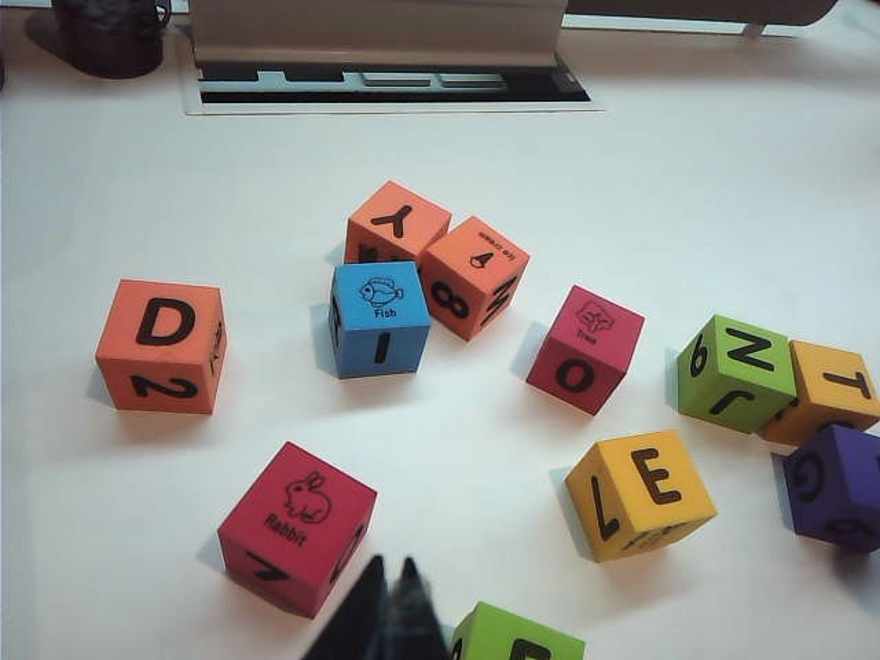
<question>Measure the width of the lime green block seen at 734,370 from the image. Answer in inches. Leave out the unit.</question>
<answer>3.0</answer>
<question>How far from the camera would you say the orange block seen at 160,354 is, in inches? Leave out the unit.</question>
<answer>12.2</answer>
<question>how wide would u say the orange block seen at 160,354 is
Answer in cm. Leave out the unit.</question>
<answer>6.4</answer>
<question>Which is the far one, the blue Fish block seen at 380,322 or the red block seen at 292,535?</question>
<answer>blue Fish block</answer>
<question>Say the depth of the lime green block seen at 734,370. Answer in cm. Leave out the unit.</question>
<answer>38.6</answer>
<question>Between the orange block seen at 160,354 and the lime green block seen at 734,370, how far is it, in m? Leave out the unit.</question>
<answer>0.328</answer>
